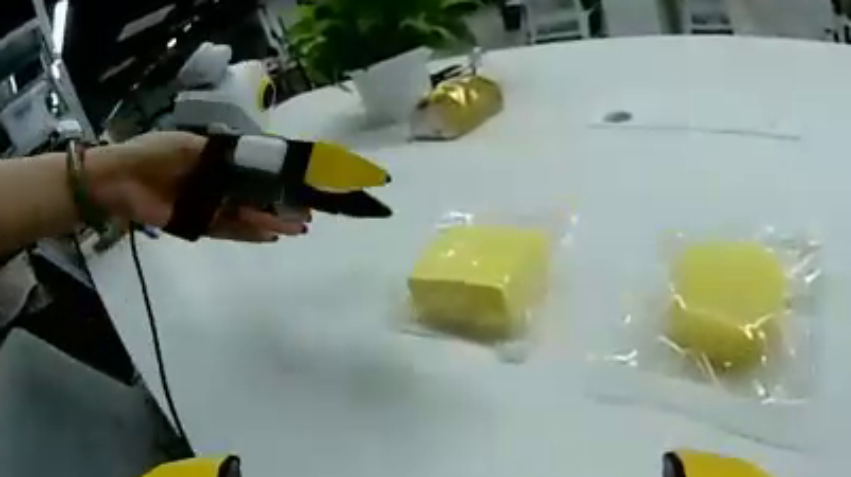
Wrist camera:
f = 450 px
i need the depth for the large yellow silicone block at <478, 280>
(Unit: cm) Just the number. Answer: 29.5
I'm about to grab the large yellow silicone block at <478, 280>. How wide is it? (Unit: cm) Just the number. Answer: 9.7
